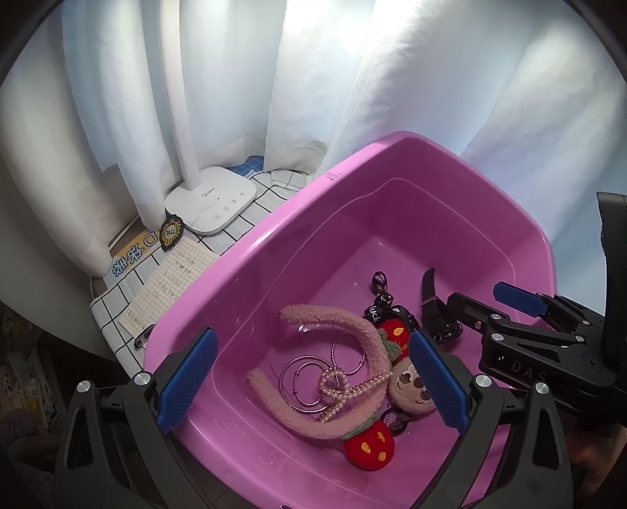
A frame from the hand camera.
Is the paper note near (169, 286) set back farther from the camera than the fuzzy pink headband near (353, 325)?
yes

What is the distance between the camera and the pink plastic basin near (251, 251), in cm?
13 cm

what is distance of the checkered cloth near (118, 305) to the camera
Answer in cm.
27 cm

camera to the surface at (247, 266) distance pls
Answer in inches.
5 in

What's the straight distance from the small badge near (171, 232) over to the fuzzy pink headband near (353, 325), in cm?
31 cm

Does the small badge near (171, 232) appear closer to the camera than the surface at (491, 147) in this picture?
no

